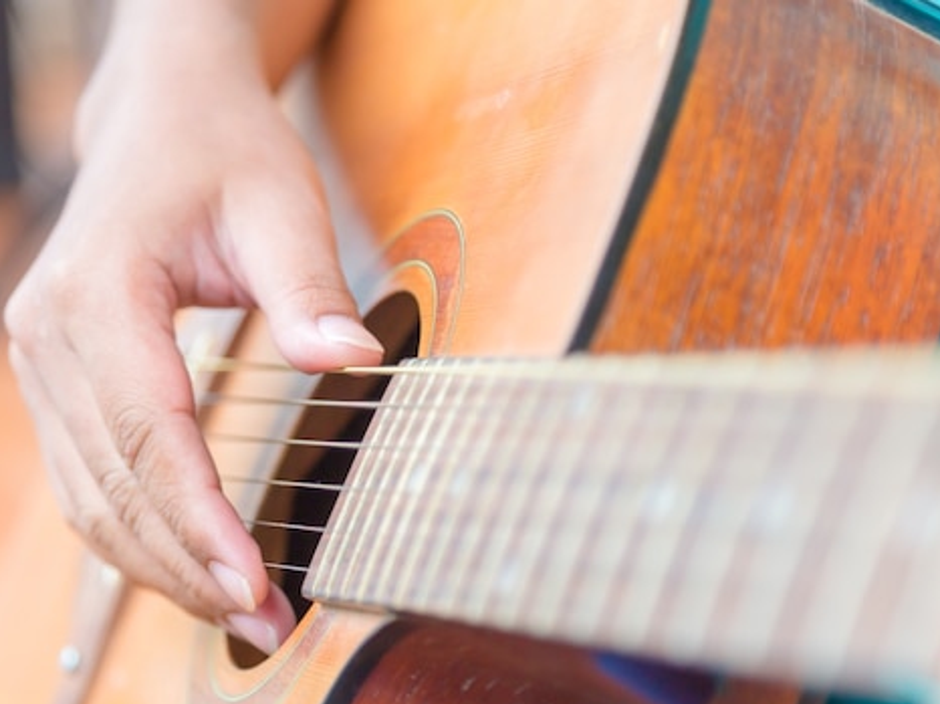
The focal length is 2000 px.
From the viewpoint of this shot, is the guitar sound hole at (323,462) under 900 millimeters away?
Options: No | Yes
Answer: Yes
From the camera, how far is the fret wire at (769,537)?
Options: 333 millimeters | 562 millimeters | 949 millimeters
Answer: 333 millimeters
The guitar sound hole at (323,462) is how far from the fret wire at (769,537)?
Options: 1195 millimeters | 662 millimeters | 366 millimeters | 203 millimeters
Answer: 203 millimeters
Any idea how far the point at (737,503) is from the point at (799,575)?
Answer: 17 millimeters.
How far from the camera would you say the point at (773,642) is?
Options: 328 millimeters | 1117 millimeters | 743 millimeters | 494 millimeters
Answer: 328 millimeters
